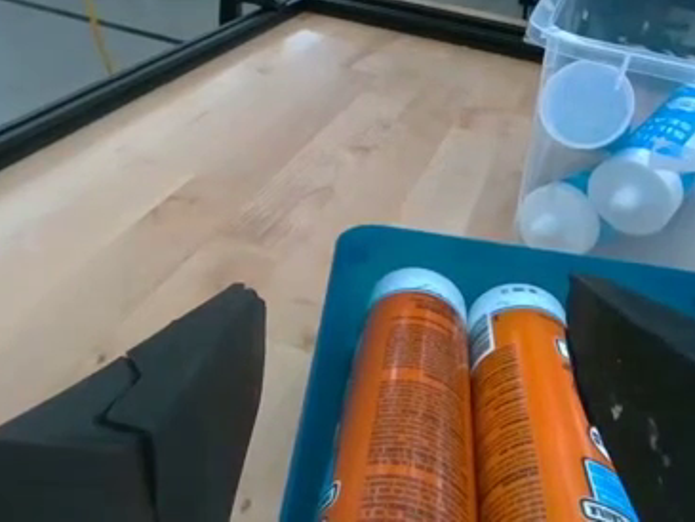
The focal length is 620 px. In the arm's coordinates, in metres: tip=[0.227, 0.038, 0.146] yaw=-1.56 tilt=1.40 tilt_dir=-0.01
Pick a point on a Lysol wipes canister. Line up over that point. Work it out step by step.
Lysol wipes canister: pixel (638, 185)
Spot straight below the gripper: below the image
Gap right in the image ≈ 0.152 m
Gap up in the image ≈ 0.200 m
Image right, in the arm's axes = (cos(yaw), sin(yaw)) = (cos(-1.56), sin(-1.56)) = (0.011, -1.000)
Image up, in the arm's axes = (-sin(yaw), cos(yaw)) = (1.000, 0.011)
Move = gap right · image right + gap up · image up = 0.152 · (0.011, -1.000) + 0.200 · (1.000, 0.011) = (0.202, -0.150) m
Target = tip + move = (0.227, 0.038) + (0.202, -0.150) = (0.429, -0.112) m
Distance to move = √(0.202² + (-0.150)²) = 0.252 m
Lined up before moving (within 0.02 m)? 0.252 ≥ 0.02, so no
